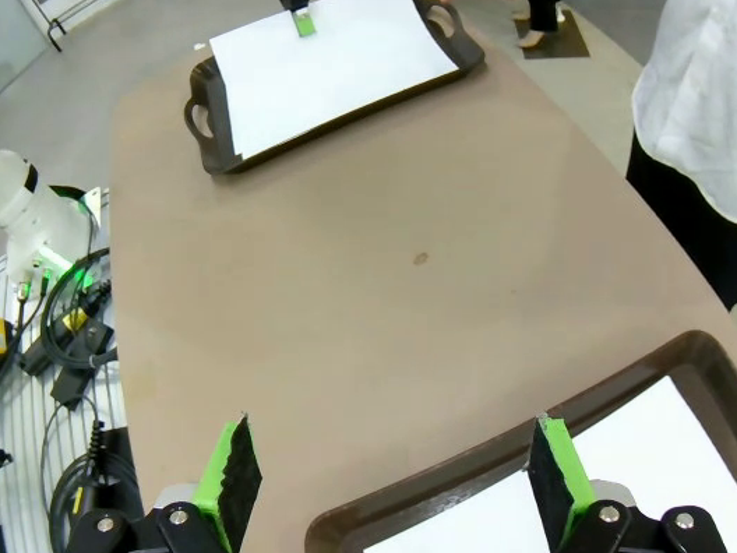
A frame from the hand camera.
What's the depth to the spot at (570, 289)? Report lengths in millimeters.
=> The range from the camera to the spot at (570, 289) is 393 millimeters.
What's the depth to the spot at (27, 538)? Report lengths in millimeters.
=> The range from the camera to the spot at (27, 538) is 480 millimeters.
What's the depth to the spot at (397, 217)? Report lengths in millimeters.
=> The range from the camera to the spot at (397, 217) is 474 millimeters.
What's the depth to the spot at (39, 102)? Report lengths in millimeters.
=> The range from the camera to the spot at (39, 102) is 2602 millimeters.
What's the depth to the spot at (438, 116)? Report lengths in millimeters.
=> The range from the camera to the spot at (438, 116) is 509 millimeters.
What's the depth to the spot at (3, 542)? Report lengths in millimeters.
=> The range from the camera to the spot at (3, 542) is 487 millimeters.
